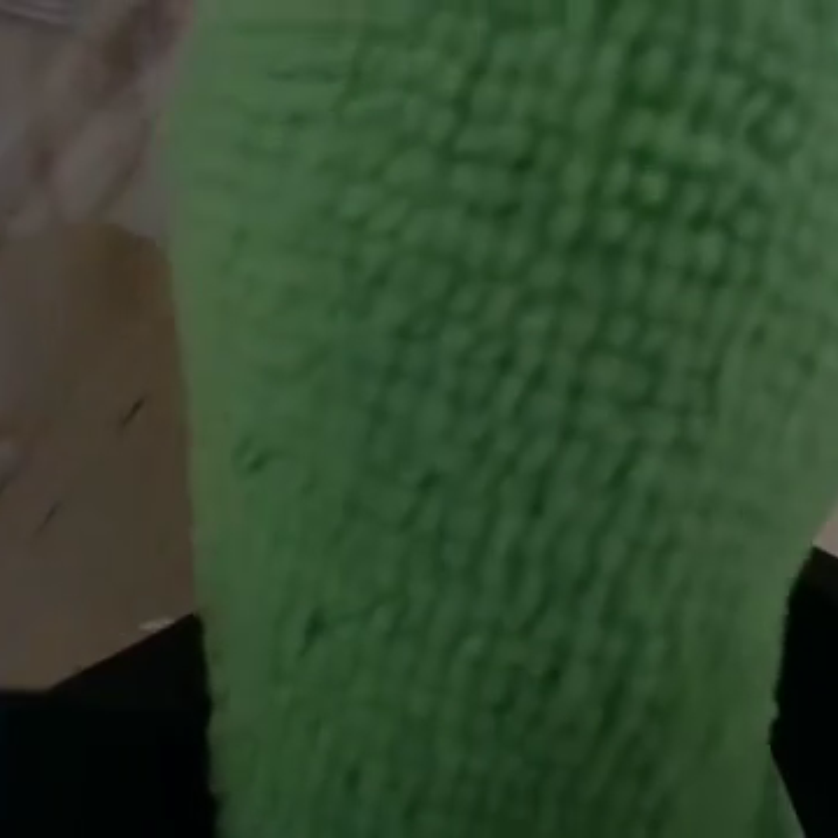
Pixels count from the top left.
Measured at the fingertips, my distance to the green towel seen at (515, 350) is 2.3 inches.
